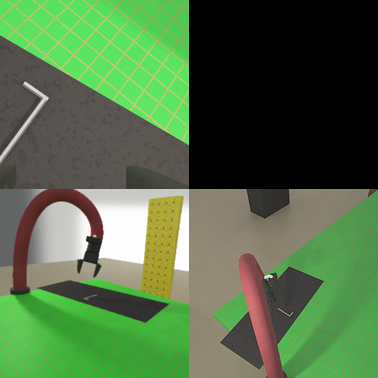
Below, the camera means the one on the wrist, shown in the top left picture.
Operator: I'm wondering how far the hex key near [25, 123] is from the spot at [21, 182]. Round it.
Robot: Somewhere around 6 centimeters.
Operator: Distance of the hex key near [25, 123] from the lens? Round it.
Robot: Looks like 23 centimeters.
Operator: From the camera's point of view, is the spot at [75, 109] more than 55 centimeters away?
Robot: nope
Operator: How far back from the lens is the spot at [73, 107]? Round it.
Robot: The depth is 25 centimeters.
Operator: Give me the depth of the spot at [11, 81]. Round it.
Robot: Estimated at 24 centimeters.
Operator: Is distance camera to the spot at [14, 118] smaller than 40 centimeters?
Robot: yep
Operator: The spot at [105, 69] nearer to the lens than the spot at [72, 163]?
Robot: nope
Operator: How far away from the viewer does the spot at [21, 182] sit? Round it.
Robot: Roughly 21 centimeters.
